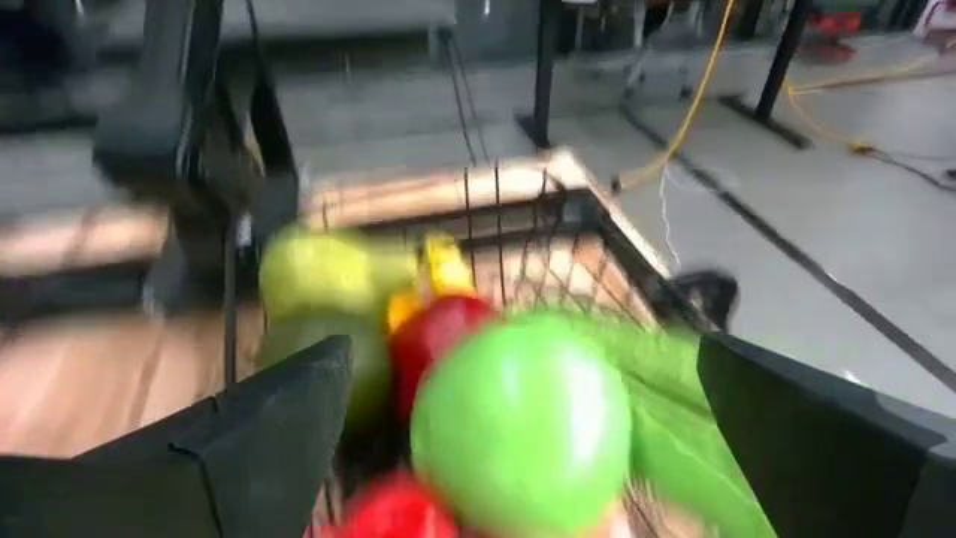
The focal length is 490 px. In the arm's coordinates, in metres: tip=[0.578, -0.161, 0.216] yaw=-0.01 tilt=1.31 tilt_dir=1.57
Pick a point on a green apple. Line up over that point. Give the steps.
Green apple: pixel (520, 422)
Spot straight below the gripper: (524, 493)
Offset right in the image ≈ -0.001 m
Offset up in the image ≈ 0.016 m
Image right, in the arm's axes = (cos(yaw), sin(yaw)) = (cos(-0.01), sin(-0.01)) = (1.000, -0.010)
Image up, in the arm's axes = (-sin(yaw), cos(yaw)) = (0.010, 1.000)
Move = offset right × image right + offset up × image up = -0.001 × (1.000, -0.010) + 0.016 × (0.010, 1.000) = (-0.001, 0.016) m
Goal = tip + move = (0.578, -0.161) + (-0.001, 0.016) = (0.577, -0.145) m
Distance to move = √((-0.001)² + 0.016²) = 0.016 m
Lined up before the move (within 0.02 m)? 0.016 < 0.02, so yes
